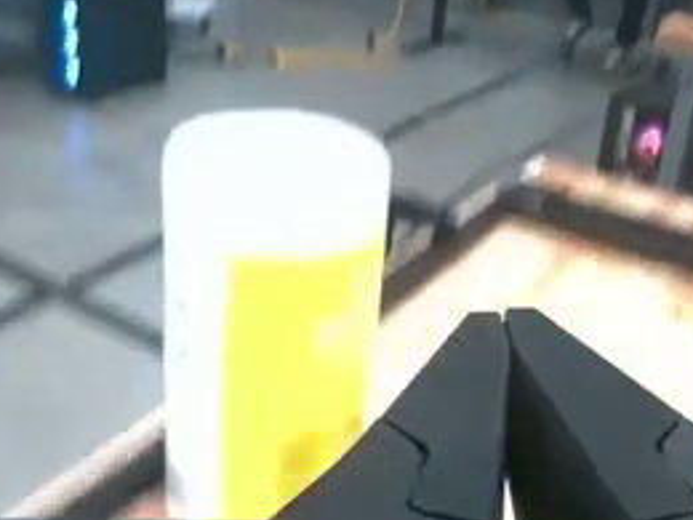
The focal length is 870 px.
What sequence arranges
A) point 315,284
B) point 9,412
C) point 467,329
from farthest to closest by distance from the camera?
1. point 9,412
2. point 315,284
3. point 467,329

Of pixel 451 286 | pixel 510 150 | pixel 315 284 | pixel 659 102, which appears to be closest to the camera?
pixel 315 284

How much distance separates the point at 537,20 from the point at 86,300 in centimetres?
338.9

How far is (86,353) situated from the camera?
6.976 ft

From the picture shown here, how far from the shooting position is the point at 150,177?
9.959 feet

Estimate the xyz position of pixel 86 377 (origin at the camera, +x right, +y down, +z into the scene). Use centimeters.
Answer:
(-58.3, 26.2, 205.2)

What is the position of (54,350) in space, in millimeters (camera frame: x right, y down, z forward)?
(-681, 209, 2131)

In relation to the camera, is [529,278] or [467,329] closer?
[467,329]

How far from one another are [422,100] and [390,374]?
3424 mm

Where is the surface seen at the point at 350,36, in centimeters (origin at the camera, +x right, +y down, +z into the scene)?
(2.7, -123.4, 470.0)

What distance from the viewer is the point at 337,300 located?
0.402m

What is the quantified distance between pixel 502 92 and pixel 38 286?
2.564 m

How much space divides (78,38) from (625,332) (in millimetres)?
3152

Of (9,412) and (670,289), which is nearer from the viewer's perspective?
(670,289)

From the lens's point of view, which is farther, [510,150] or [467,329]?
[510,150]

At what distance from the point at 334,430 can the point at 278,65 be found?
3944mm

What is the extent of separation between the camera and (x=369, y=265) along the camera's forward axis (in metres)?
0.407

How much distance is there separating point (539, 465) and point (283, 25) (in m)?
4.869

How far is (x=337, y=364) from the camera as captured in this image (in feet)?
1.378

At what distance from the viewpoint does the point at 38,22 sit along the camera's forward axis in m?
3.684

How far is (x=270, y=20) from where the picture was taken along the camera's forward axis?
4813 mm

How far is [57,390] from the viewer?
199.7cm

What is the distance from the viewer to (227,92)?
386.2 centimetres
